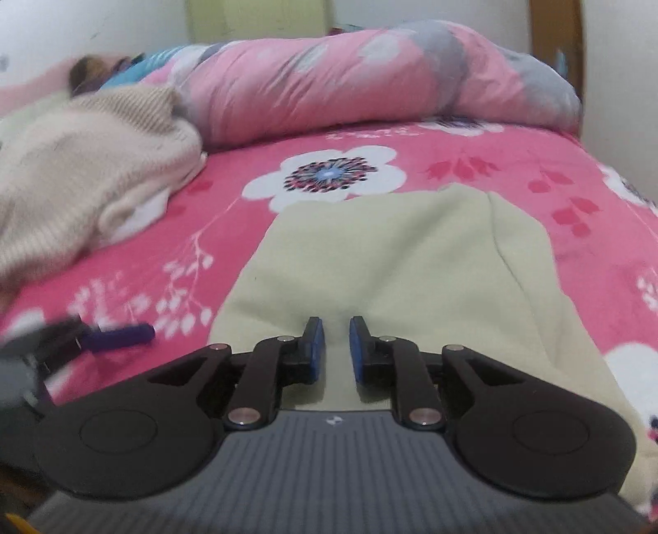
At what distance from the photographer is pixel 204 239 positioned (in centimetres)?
35.3

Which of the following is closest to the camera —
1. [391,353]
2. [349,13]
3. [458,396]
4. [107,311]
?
[458,396]

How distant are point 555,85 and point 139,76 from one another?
45.22 inches

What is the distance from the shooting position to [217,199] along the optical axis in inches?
17.71

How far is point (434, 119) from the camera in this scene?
0.669m

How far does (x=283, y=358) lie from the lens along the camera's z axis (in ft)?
0.312

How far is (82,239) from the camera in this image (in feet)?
1.087

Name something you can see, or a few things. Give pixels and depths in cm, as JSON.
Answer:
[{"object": "rolled pink quilt", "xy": [370, 78], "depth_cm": 55.6}, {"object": "knitted sweater", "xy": [82, 173], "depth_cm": 35.6}]

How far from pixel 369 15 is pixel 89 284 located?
2448 millimetres

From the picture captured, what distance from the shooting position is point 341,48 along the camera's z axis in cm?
54.9

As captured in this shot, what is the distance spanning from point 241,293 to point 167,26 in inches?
100.35

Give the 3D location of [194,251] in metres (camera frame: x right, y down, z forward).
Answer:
(-0.164, -0.015, 0.332)

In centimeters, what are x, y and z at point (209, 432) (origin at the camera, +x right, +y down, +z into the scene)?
(-2.5, 3.4, 5.2)

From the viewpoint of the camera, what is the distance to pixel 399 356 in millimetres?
89

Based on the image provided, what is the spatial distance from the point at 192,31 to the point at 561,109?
2.539 metres

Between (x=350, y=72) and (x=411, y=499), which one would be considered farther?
(x=350, y=72)

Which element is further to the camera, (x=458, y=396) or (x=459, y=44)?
(x=459, y=44)

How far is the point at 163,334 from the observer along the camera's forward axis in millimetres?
227
